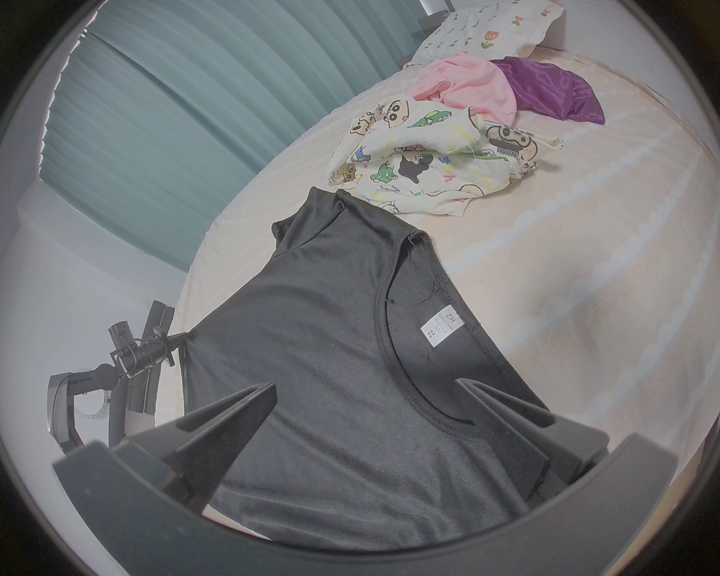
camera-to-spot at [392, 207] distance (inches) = 9
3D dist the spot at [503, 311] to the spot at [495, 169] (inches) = 5
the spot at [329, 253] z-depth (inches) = 10
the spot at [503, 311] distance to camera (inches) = 5
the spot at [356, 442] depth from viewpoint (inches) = 5
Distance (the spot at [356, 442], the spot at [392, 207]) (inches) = 10
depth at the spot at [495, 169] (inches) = 5
